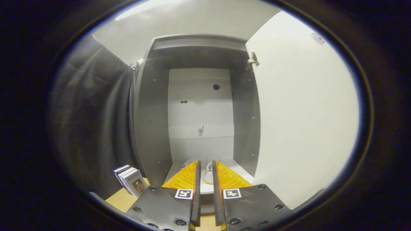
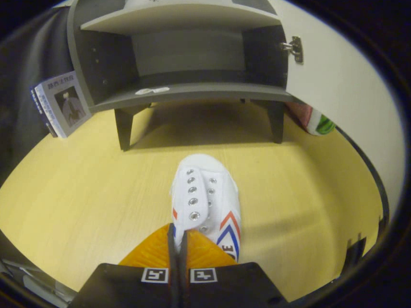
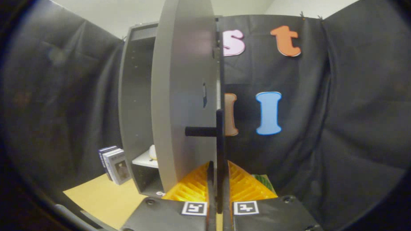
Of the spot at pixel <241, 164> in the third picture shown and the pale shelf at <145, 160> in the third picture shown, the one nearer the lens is the pale shelf at <145, 160> in the third picture shown.
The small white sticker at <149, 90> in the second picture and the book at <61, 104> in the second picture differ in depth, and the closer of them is the small white sticker.
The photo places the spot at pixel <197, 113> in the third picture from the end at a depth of 53.9 cm.
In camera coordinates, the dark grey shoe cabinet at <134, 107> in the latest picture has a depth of 55.2 cm.
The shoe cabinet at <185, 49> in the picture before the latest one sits 38.5 cm from the camera.
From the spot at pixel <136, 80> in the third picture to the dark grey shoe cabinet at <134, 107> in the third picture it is 13.5 cm.
